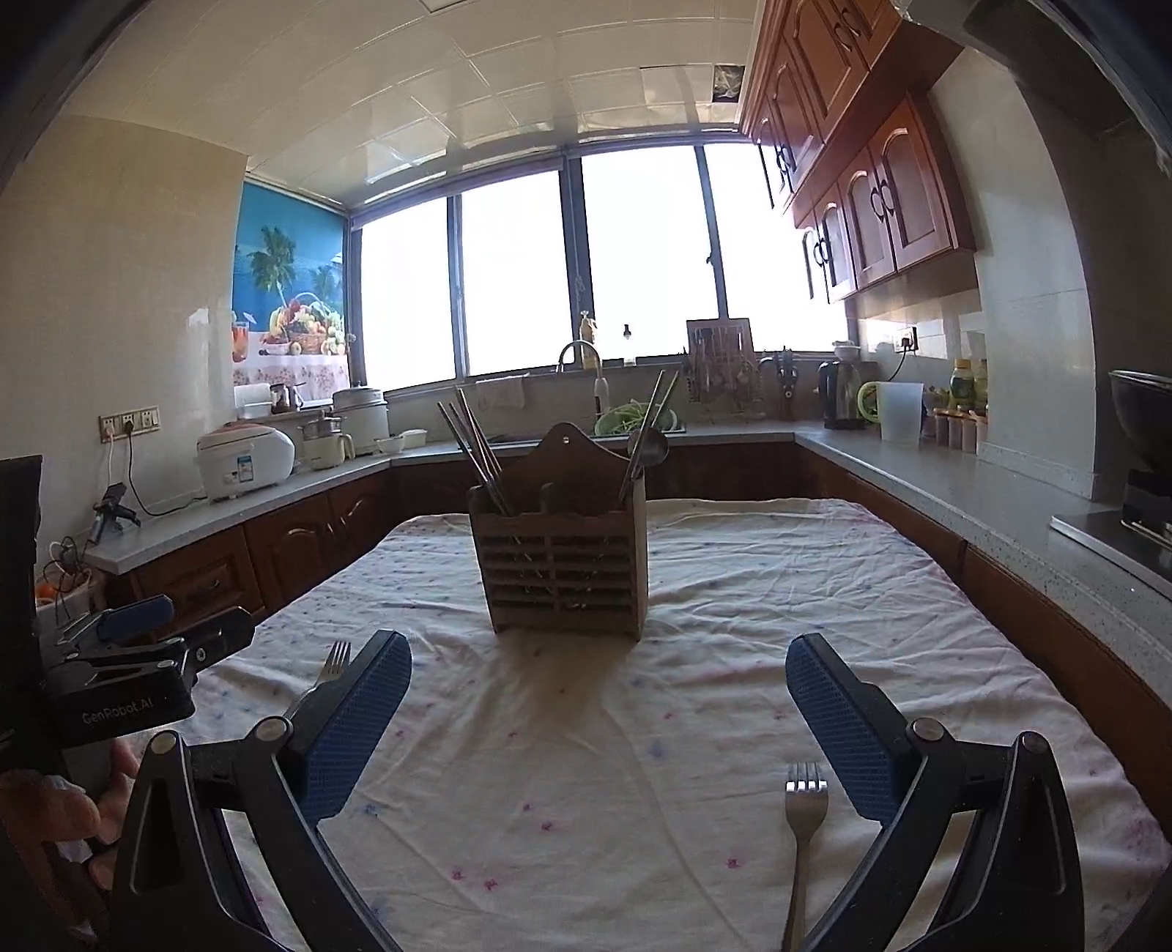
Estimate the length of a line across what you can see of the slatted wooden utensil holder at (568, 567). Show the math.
Actual size: about 18.9 cm
Opposite edges: (558, 424), (558, 630)
Apparent size = 630 - 424 = 206 px
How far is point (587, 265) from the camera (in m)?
1.962
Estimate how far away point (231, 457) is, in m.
1.024
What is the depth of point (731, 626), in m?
0.377
